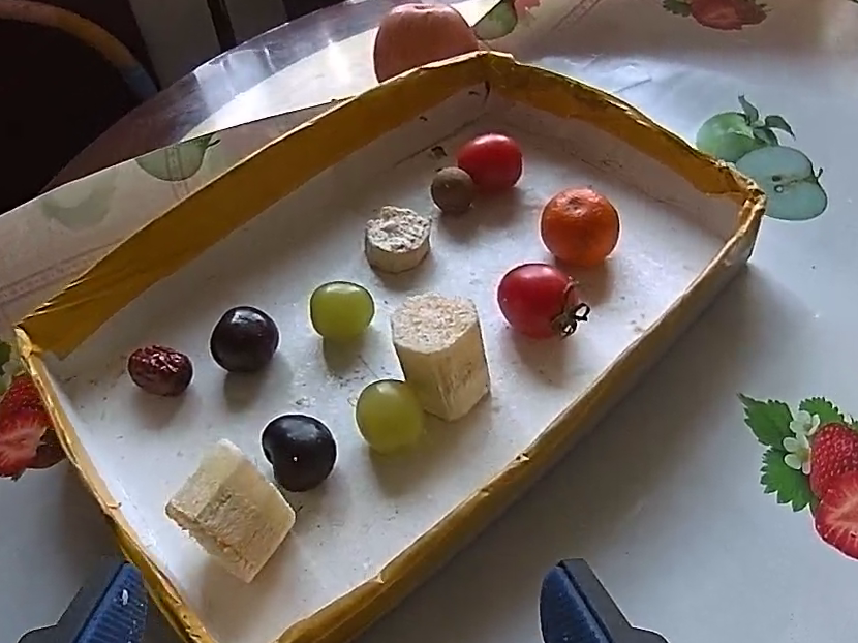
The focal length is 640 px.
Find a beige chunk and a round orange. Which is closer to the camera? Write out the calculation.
Beige chunk: pixel (434, 332), depth: about 21.9 cm
Round orange: pixel (578, 219), depth: about 25.2 cm
Depths: 21.9 < 25.2
Closer: beige chunk
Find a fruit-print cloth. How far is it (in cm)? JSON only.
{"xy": [756, 19], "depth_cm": 32.6}
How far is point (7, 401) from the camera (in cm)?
29.6
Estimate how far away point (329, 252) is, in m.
0.303
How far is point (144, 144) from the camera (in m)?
0.496
